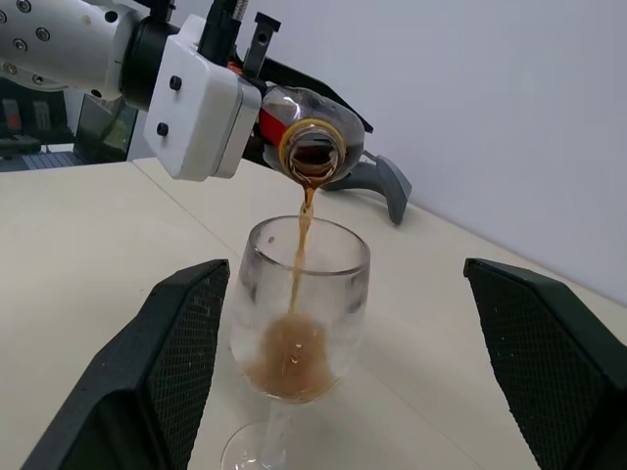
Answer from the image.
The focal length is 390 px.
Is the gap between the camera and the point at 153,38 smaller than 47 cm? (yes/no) Yes
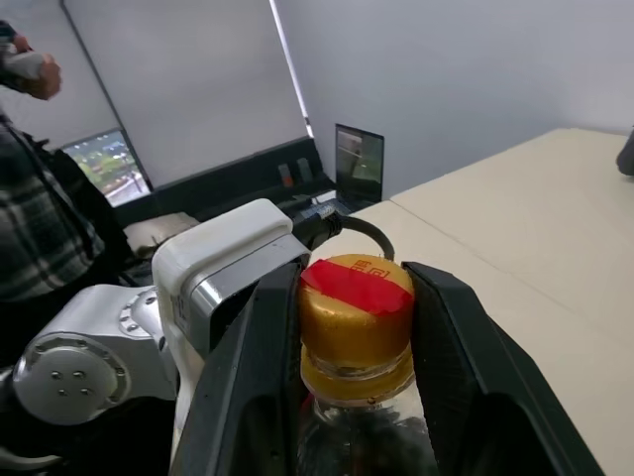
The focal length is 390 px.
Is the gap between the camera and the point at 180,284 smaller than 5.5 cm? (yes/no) No
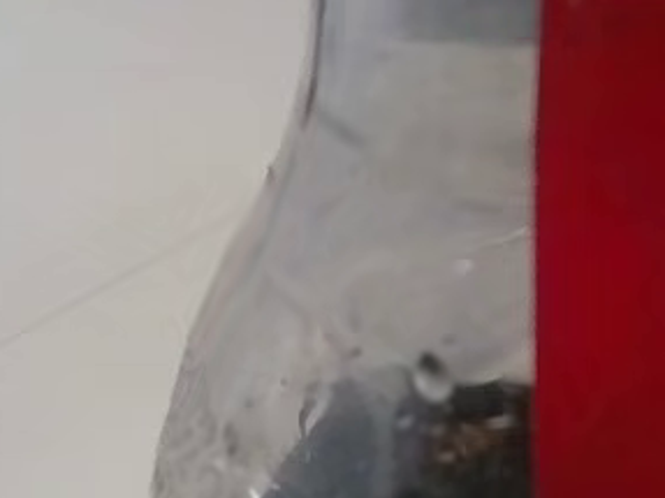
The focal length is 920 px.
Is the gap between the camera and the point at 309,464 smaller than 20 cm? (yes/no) Yes
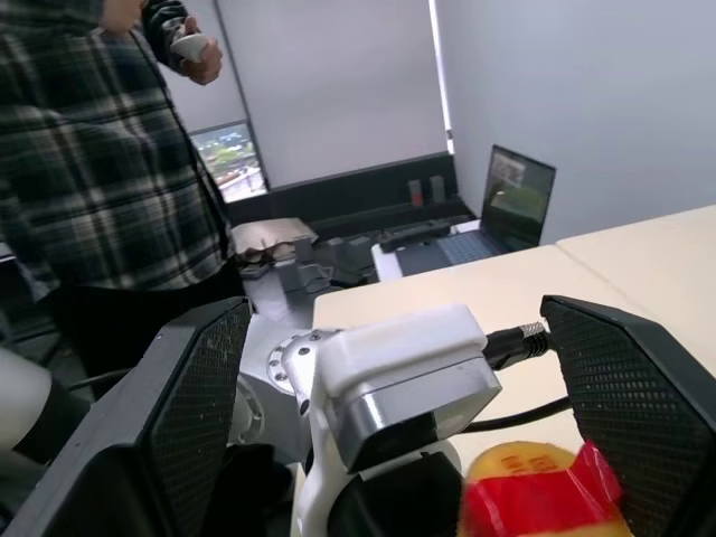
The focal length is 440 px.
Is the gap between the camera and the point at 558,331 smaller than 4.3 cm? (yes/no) No
